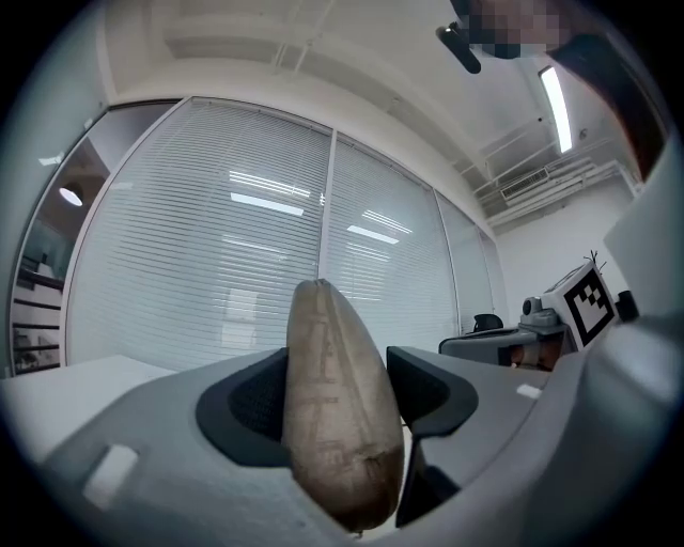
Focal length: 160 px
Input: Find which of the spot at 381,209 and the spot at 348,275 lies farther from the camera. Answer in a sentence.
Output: Of the spot at 381,209 and the spot at 348,275, the one farther from the camera is the spot at 381,209.
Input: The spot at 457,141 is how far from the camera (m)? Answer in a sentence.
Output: Measured from the camera, the spot at 457,141 is 1.6 m away.
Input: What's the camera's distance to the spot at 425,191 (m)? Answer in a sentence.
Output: The estimated depth of the spot at 425,191 from the camera is 1.3 m.
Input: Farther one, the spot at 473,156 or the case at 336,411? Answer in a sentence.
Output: Checking the spot at 473,156 against the case at 336,411, the farther from the camera turns out to be the spot at 473,156.
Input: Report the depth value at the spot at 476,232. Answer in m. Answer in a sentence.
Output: The spot at 476,232 is at a depth of 1.8 m.
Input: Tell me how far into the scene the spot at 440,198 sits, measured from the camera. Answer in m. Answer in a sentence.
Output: The spot at 440,198 appears at a camera distance of 1.4 m.
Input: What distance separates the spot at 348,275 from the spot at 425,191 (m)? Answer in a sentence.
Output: distance from the spot at 348,275 to the spot at 425,191 is roughly 1.2 m
